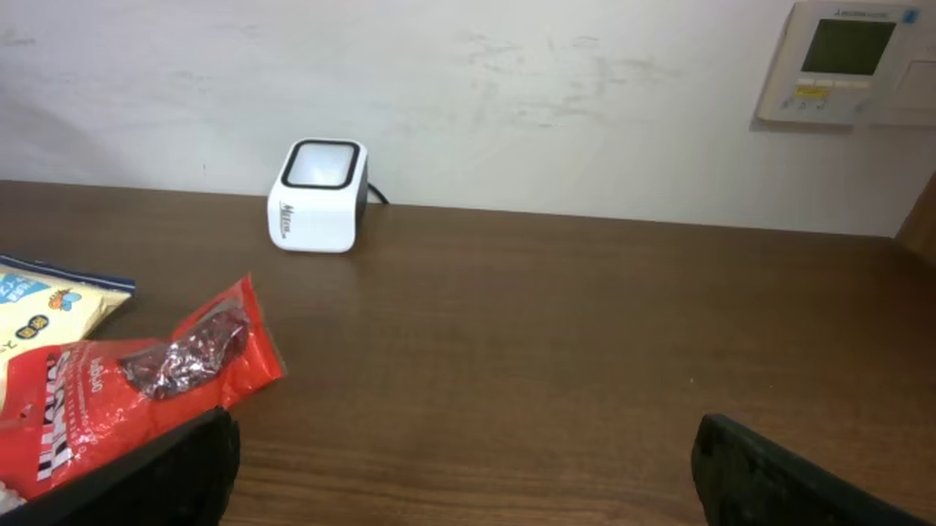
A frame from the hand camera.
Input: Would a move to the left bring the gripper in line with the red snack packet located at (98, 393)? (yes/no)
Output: Yes.
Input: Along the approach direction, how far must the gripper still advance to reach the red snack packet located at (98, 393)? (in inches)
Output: 5.6
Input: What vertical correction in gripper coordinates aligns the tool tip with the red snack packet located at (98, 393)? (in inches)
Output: down by 4.4
